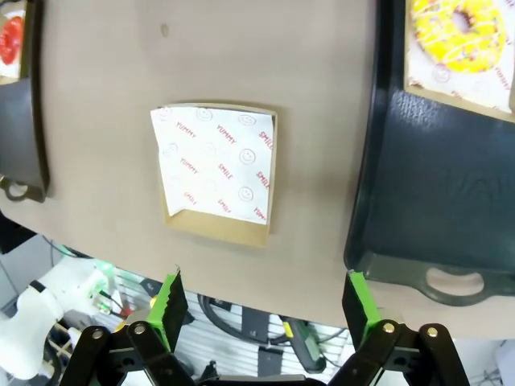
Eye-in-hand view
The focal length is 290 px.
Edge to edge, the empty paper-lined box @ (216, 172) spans 12.7 centimeters.
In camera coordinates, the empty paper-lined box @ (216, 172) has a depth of 32.7 centimeters.
